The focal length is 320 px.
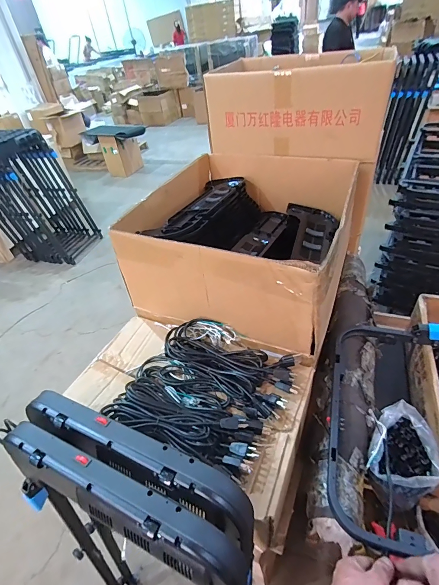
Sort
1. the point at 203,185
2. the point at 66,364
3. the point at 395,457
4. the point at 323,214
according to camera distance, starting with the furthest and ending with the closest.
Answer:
the point at 66,364 > the point at 203,185 > the point at 323,214 > the point at 395,457

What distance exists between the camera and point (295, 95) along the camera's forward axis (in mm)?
942

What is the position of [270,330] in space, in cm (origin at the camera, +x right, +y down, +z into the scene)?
(12.3, 9.3, 77.7)

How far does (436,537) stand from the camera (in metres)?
0.72

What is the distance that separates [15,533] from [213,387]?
131.3 cm

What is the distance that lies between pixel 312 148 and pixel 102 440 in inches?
38.85

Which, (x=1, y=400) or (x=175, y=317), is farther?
(x=1, y=400)

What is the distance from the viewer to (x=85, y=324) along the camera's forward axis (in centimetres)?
228.6

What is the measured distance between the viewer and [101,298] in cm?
239.7

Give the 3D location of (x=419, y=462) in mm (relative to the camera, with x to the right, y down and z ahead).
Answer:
(438, 371, 702)

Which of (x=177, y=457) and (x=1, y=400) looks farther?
(x=1, y=400)

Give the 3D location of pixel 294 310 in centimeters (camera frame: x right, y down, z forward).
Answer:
(16.3, 4.0, 70.0)

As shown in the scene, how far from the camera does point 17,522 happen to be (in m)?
1.39

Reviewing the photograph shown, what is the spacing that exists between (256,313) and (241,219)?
0.43 m

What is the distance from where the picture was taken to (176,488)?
486mm

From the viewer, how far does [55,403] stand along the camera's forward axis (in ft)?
2.02

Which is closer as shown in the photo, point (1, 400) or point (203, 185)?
point (203, 185)

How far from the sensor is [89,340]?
222.1 cm

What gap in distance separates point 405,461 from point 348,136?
2.885ft

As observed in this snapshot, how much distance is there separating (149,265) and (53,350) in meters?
1.73

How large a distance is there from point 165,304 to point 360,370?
0.53 metres

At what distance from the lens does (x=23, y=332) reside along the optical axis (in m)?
2.31

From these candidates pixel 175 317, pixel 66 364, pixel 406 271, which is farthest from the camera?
pixel 66 364
